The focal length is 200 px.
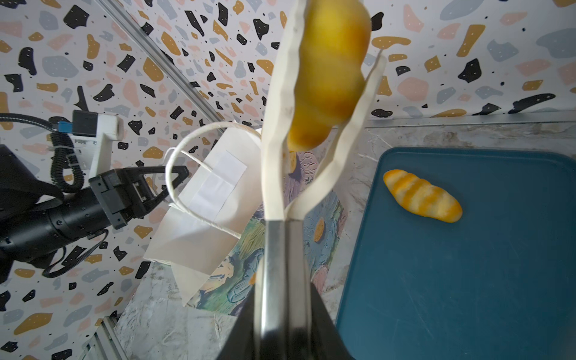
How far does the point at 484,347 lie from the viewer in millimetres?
249

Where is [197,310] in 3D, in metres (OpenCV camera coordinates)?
(-0.207, 0.297, 0.483)

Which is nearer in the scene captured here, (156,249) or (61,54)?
(156,249)

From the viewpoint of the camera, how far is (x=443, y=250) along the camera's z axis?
0.314 meters

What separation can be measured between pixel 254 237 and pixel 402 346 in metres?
0.275

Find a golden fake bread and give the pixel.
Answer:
(330, 78)

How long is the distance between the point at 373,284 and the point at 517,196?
0.824 ft

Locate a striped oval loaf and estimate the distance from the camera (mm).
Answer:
(422,197), 335 mm

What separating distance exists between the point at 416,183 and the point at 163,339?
2.119 ft

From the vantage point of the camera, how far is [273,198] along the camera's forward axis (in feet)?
0.226

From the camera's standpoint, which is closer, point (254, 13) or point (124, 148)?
point (254, 13)

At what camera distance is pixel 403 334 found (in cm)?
29.0

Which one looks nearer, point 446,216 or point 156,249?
point 156,249

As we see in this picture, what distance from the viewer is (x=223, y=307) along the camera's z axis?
20.4cm

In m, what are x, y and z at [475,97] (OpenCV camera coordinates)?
(0.380, -0.151, 0.398)

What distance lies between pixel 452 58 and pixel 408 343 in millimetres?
447

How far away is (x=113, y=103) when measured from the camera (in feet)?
1.966

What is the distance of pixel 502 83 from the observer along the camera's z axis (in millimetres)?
363

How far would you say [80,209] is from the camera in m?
0.249
